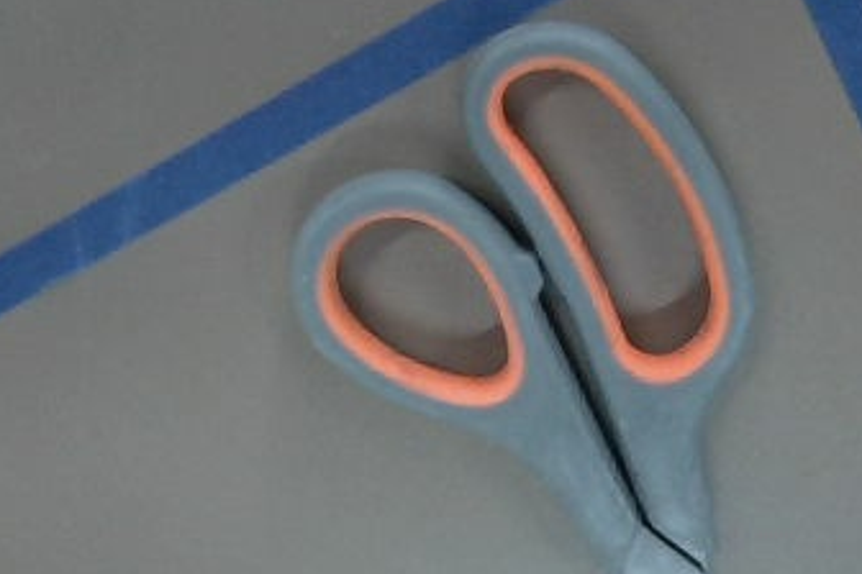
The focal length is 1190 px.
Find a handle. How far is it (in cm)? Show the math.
Pixel: (658, 395)
Endpoints: (570, 311), (740, 232)
Size in pixels = sqrt((740 - 570)**2 + (311 - 232)**2) = 187 px
Actual size ~ 3.3 cm
Depth = focal length * actual size / size in pixels = 1190 * 3.3 / 187 = 21.0 cm
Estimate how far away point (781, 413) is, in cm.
22.9
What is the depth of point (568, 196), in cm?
21.7
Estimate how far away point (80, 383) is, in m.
0.233
